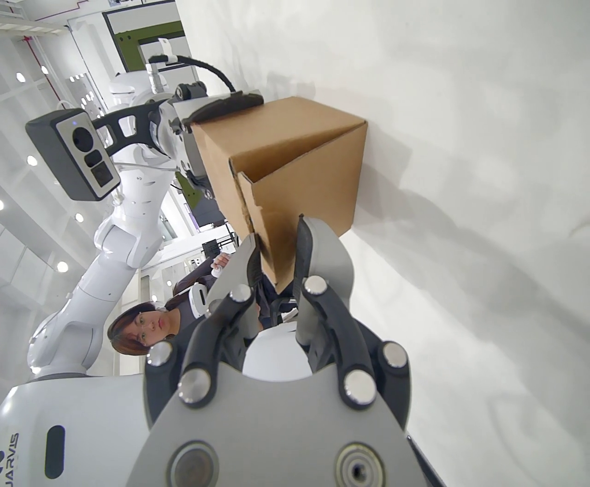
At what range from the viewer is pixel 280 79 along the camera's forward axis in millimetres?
176

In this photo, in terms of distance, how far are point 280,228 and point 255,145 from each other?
0.136ft

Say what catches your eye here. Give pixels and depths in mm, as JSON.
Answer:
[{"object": "carton", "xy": [295, 157], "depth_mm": 106}]

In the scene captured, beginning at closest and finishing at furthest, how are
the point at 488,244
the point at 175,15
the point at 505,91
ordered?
the point at 505,91 → the point at 488,244 → the point at 175,15

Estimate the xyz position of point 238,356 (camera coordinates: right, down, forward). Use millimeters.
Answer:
(-18, 47, 81)

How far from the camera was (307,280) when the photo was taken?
8.6cm

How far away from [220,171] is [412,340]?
0.176 metres

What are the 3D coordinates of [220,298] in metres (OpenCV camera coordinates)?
(-0.027, 0.028, 0.090)

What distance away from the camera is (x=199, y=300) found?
0.935 meters

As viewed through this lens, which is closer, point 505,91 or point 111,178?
point 505,91

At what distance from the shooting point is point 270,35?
161 mm

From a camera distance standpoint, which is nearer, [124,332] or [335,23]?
[335,23]

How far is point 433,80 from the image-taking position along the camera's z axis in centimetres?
7.5

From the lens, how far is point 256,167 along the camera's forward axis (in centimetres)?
10.2

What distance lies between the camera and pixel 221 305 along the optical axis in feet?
0.270

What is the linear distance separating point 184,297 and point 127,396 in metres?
0.674

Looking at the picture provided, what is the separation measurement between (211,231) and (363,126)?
21.191ft

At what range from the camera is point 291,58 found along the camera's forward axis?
150 millimetres
